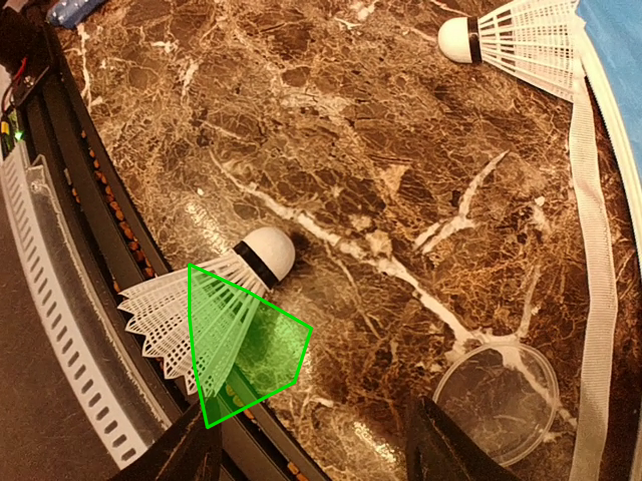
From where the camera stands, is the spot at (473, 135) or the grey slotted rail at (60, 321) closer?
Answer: the spot at (473, 135)
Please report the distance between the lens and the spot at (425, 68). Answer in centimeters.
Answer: 17.2 cm
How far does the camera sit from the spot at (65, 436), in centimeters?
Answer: 18.5 cm
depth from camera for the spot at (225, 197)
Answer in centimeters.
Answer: 18.5 cm
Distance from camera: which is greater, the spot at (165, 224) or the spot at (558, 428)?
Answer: the spot at (165, 224)
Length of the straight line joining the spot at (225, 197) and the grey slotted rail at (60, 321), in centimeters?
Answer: 15.8 cm
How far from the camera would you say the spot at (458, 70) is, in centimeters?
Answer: 16.7 cm
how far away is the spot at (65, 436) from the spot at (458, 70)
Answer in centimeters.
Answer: 36.6 cm
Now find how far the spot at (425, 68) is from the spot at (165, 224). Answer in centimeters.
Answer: 17.7 cm
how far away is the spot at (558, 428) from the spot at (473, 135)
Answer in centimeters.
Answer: 16.1 cm
